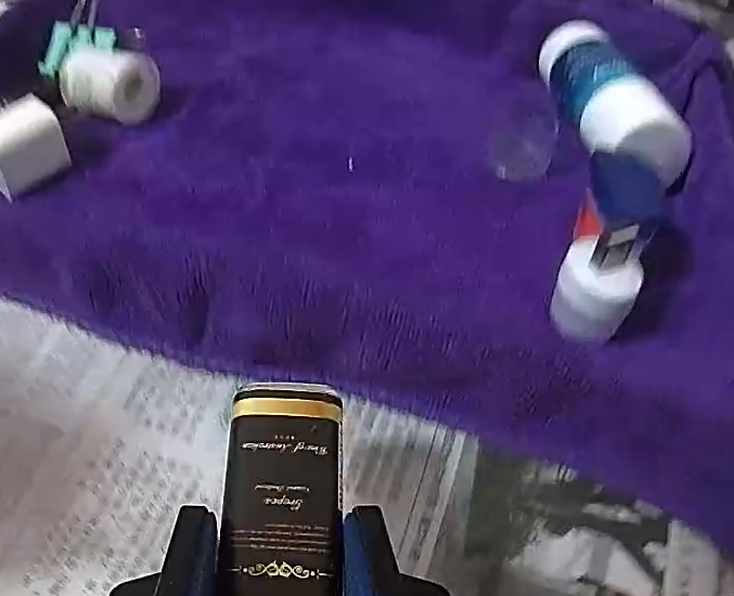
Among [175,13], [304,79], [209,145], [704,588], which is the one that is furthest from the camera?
[175,13]

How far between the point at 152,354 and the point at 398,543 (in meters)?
0.088

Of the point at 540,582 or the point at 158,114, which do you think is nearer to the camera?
the point at 540,582

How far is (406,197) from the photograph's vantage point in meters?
0.228

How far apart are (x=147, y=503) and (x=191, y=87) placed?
0.190m

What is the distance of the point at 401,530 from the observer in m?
0.154

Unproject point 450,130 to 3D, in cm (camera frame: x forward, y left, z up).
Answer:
(25.6, -3.4, 6.6)

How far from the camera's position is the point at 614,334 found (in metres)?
0.191

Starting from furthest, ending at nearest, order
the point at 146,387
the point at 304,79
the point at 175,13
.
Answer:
the point at 175,13, the point at 304,79, the point at 146,387

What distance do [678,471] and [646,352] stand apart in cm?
4.6

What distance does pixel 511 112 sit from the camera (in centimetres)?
26.7

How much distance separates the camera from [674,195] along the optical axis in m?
0.239

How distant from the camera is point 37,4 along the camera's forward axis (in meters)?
0.293

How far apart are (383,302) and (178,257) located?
0.169ft

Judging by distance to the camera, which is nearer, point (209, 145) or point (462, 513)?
point (462, 513)

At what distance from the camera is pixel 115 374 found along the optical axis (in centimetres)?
18.0

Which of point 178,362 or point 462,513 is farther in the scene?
point 178,362

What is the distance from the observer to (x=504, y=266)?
208 mm

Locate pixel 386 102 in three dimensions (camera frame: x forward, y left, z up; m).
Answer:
(0.269, -0.009, 0.081)

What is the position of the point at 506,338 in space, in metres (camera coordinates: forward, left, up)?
(0.146, -0.031, -0.009)

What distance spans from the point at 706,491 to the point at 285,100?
0.213 meters

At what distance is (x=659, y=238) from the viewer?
22.2 cm

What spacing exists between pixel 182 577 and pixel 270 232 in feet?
0.456
